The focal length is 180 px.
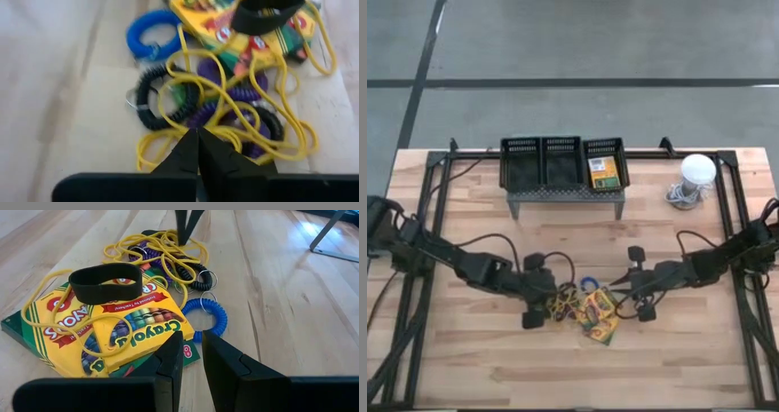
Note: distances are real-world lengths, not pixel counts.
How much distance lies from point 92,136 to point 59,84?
0.174 feet

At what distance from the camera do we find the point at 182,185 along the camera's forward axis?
1.39 inches

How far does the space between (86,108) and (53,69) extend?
0.047 metres

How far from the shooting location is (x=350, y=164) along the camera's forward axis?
0.132 metres

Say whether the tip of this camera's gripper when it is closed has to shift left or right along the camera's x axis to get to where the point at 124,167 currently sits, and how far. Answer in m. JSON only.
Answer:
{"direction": "left", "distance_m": 0.049}

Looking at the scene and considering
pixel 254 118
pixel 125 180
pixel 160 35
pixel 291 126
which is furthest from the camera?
pixel 160 35

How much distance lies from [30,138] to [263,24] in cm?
18.5

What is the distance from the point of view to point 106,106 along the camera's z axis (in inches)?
5.47

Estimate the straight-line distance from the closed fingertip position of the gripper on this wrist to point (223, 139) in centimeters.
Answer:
1.7

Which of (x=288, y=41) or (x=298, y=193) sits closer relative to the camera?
(x=298, y=193)

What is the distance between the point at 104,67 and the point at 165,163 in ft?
0.380

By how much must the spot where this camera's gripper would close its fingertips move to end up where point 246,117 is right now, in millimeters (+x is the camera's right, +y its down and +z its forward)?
(33, -10, 8)

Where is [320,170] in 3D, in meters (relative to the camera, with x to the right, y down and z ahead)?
(0.100, 0.049, 0.129)

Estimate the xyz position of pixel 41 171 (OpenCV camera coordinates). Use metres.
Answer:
(-0.094, 0.046, 0.121)

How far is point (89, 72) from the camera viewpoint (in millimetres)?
149

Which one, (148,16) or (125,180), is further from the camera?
(148,16)

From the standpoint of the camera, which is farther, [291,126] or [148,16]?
[148,16]

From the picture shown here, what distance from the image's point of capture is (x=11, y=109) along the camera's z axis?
13.5 cm

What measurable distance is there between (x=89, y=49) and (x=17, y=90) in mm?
62

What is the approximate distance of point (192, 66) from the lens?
0.506 feet

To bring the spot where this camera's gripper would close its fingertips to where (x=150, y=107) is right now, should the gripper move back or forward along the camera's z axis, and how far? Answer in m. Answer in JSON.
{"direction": "forward", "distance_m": 0.029}

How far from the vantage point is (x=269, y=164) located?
0.383 ft

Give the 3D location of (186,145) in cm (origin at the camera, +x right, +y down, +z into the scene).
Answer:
(0.2, 1.9, 8.1)

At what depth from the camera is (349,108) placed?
5.83 inches

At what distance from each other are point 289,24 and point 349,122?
9.3cm

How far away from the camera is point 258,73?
0.134m

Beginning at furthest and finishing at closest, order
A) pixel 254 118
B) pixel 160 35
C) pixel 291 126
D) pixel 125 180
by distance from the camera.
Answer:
pixel 160 35 > pixel 291 126 > pixel 254 118 > pixel 125 180
